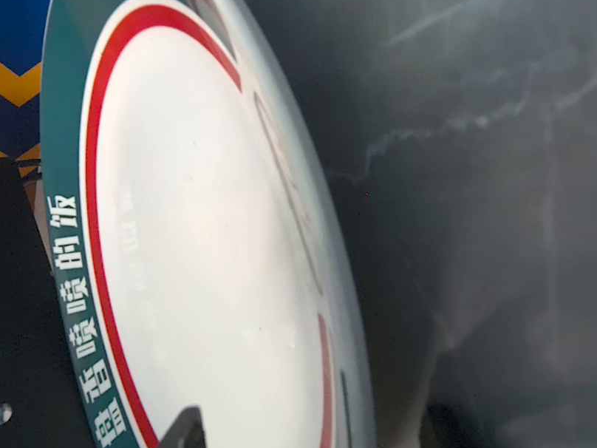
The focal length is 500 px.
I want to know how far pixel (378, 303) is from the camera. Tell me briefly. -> The distance between the lens and pixel (378, 303) is 10.6cm.
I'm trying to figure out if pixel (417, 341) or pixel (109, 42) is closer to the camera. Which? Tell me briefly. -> Of pixel (109, 42) and pixel (417, 341), the one nearer the lens is pixel (417, 341).
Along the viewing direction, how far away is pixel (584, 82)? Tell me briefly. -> The estimated depth of pixel (584, 82) from the camera is 6.6cm.
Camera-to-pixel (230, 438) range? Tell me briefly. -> Pixel (230, 438) lies at roughly 16.3cm from the camera.
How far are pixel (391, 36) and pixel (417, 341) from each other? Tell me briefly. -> The direct distance between pixel (391, 36) and pixel (417, 341) works out to 5.5cm.
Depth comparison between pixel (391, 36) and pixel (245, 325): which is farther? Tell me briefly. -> Of pixel (391, 36) and pixel (245, 325), the camera is farther from pixel (245, 325).
